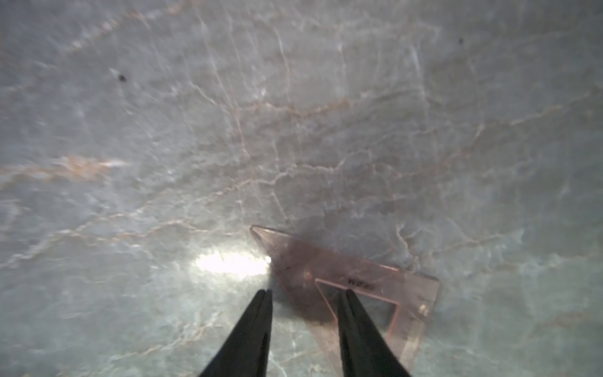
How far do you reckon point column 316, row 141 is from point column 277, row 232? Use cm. Approximately 4.3 cm.
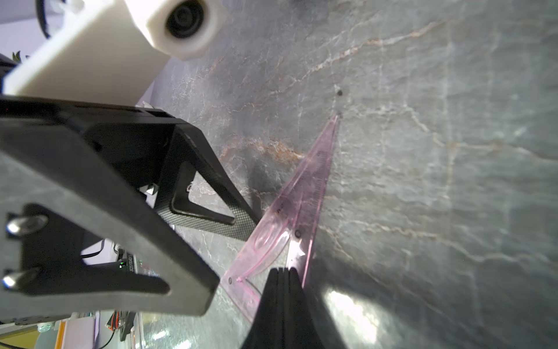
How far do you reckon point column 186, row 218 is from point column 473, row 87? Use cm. Approximately 15.0 cm.
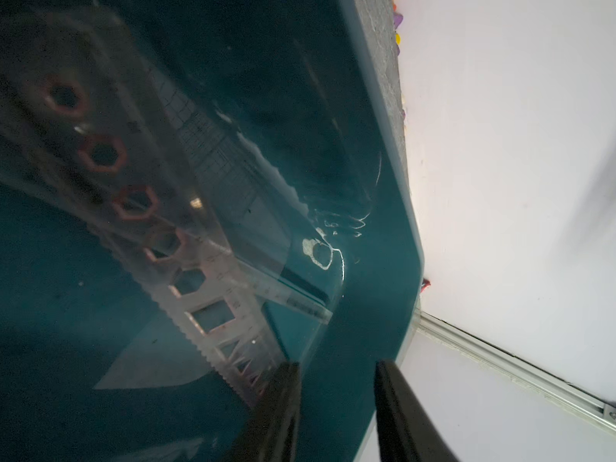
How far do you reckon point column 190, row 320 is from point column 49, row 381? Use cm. Approximately 4.4 cm.
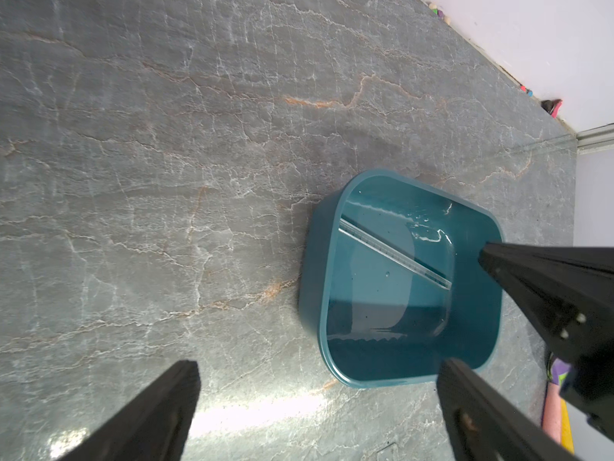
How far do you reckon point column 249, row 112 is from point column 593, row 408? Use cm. Approximately 28.4 cm.
